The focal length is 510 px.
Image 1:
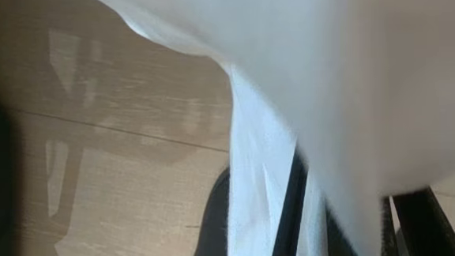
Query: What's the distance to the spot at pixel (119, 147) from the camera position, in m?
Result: 0.703 meters
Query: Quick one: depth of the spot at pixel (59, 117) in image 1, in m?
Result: 0.725 meters
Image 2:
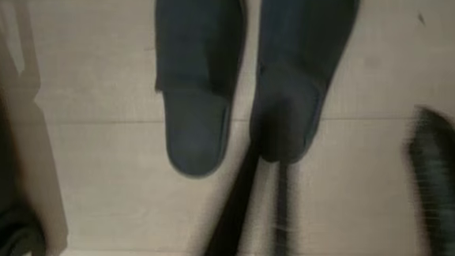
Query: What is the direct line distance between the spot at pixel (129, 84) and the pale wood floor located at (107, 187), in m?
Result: 0.169 meters
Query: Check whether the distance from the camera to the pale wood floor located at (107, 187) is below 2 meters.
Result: Yes
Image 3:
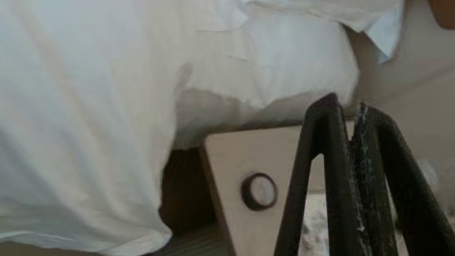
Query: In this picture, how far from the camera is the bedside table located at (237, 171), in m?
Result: 0.789 meters
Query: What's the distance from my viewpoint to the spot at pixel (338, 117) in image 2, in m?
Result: 0.692 meters
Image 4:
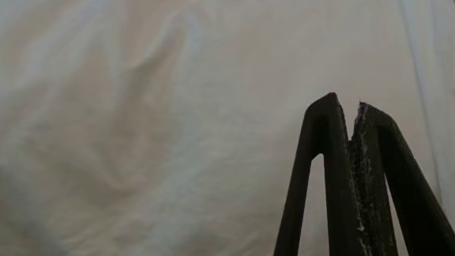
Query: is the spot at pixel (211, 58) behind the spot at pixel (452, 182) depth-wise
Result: Yes
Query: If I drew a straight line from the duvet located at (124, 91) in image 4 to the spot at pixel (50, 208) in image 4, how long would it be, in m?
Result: 0.097 meters
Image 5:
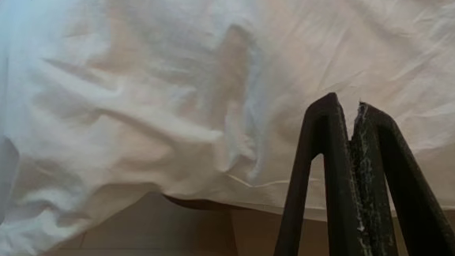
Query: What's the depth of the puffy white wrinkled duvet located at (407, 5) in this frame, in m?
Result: 0.452 meters
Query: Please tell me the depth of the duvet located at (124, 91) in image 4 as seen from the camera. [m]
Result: 0.380 meters
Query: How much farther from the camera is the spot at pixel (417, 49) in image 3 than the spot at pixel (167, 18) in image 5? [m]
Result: 0.550 meters
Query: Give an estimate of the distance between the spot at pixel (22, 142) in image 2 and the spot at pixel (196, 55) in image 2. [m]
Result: 0.320 meters
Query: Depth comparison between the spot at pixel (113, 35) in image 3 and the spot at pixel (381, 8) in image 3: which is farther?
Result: The spot at pixel (381, 8) in image 3
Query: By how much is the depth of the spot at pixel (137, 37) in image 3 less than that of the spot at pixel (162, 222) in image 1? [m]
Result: 0.110 meters
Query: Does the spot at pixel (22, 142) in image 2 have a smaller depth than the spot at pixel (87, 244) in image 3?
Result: No
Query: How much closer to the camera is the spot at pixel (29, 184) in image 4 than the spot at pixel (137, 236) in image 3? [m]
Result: 0.283 meters
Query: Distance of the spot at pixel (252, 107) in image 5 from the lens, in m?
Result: 0.482 meters
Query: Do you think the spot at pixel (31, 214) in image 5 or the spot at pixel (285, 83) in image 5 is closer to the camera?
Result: The spot at pixel (285, 83) in image 5
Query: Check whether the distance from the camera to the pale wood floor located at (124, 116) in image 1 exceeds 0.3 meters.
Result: Yes
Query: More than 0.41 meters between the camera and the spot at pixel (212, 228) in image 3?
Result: Yes
